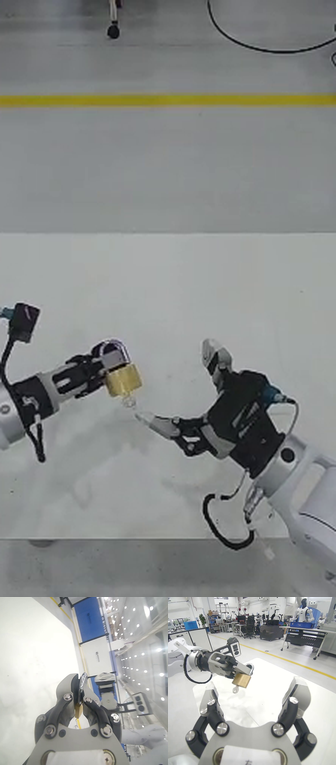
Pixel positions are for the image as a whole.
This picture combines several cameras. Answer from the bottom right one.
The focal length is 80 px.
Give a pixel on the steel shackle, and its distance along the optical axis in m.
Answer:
(252, 667), 0.221 m

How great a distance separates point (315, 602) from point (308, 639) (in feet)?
12.88

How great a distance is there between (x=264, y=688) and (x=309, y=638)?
108.88 inches

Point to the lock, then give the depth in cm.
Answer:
(241, 680), 20.0 cm

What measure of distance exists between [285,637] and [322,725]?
125.04 inches

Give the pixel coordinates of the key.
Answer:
(236, 690)

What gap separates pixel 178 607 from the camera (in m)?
3.88

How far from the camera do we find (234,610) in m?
5.65

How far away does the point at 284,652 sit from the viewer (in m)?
2.70

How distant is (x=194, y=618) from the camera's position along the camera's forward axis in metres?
4.79

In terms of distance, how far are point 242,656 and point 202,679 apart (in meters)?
1.49

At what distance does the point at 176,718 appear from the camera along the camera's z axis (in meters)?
1.08

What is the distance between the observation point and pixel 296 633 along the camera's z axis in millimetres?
2463

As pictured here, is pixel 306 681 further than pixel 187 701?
No

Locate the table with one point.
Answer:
[275, 667]

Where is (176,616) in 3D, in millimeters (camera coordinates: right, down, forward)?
(-5193, -4410, 4099)

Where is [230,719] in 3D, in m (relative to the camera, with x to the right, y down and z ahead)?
(-0.094, 0.172, 0.335)

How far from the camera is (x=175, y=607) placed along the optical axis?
3.78m

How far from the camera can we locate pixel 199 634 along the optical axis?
199.3 centimetres

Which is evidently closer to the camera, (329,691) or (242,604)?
(329,691)

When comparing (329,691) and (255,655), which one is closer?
(329,691)
